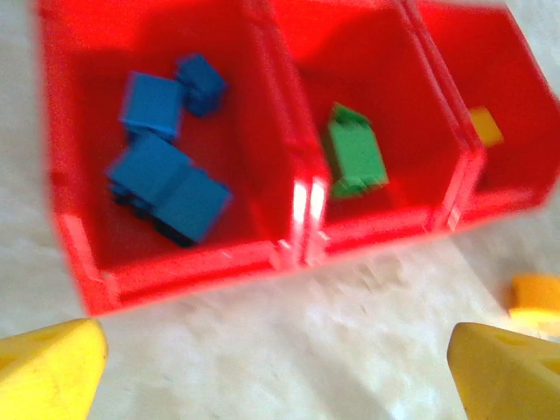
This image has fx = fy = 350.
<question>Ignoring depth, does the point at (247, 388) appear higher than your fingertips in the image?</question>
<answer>No.</answer>
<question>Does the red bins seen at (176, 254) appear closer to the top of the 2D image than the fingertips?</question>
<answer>Yes.</answer>
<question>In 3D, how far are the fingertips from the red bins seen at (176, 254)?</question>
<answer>Something like 10.3 centimeters.</answer>
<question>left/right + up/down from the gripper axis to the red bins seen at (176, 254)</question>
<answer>It's 5.3 centimeters to the left and 2.7 centimeters down in the gripper's frame.</answer>
